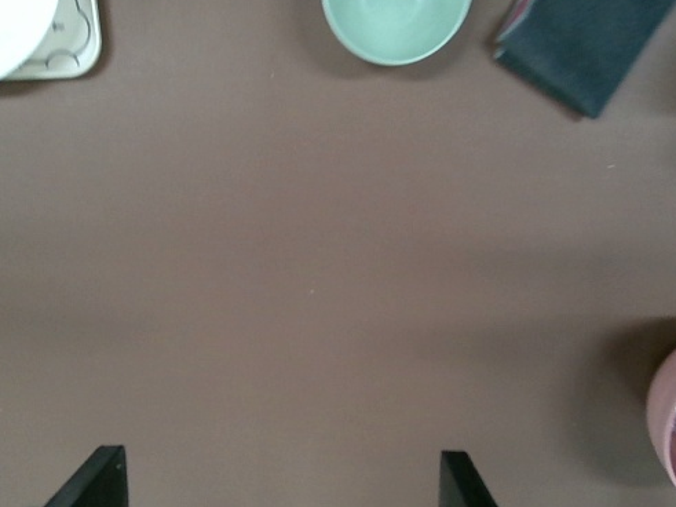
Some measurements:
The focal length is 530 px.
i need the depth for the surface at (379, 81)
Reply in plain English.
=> That's 499 millimeters.
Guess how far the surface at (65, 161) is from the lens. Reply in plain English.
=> Maybe 514 millimeters.
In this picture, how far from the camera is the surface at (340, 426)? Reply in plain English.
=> About 575 millimeters.
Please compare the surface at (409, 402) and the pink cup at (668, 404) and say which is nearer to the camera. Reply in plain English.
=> The pink cup at (668, 404) is the nearer one.
